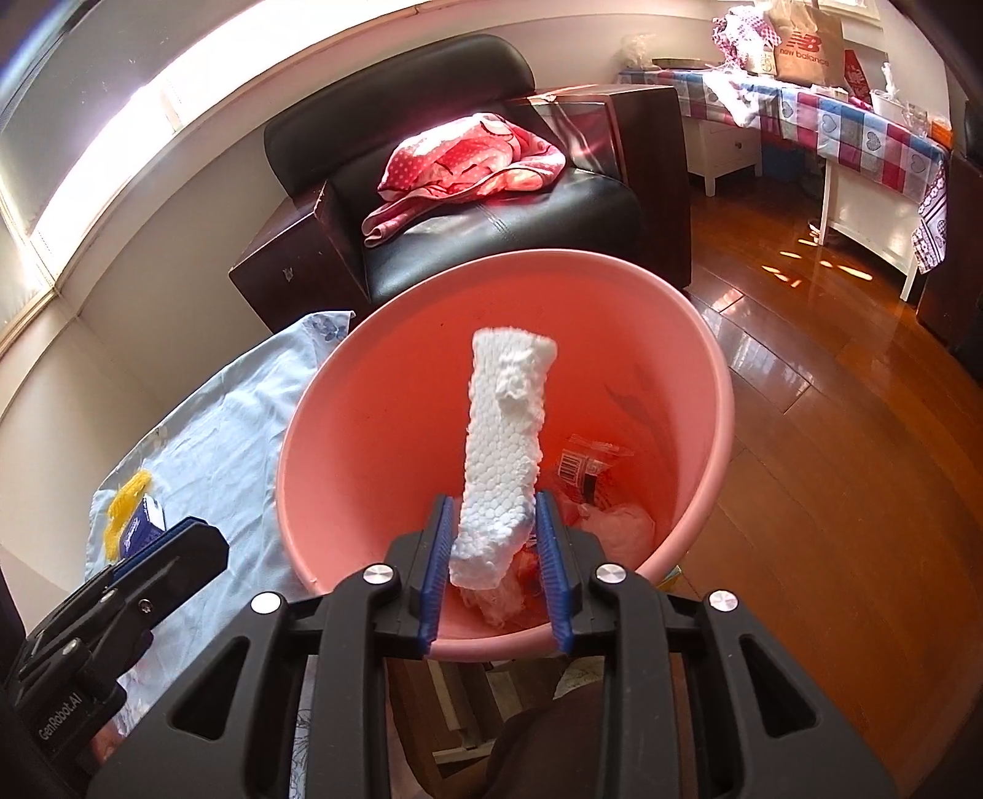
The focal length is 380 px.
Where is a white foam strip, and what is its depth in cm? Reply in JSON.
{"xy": [504, 443], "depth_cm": 12.9}
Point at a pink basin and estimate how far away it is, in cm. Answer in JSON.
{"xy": [719, 381], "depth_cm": 12.3}
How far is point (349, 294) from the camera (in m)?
0.588
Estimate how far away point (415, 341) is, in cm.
25.2
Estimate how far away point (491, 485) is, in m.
0.123
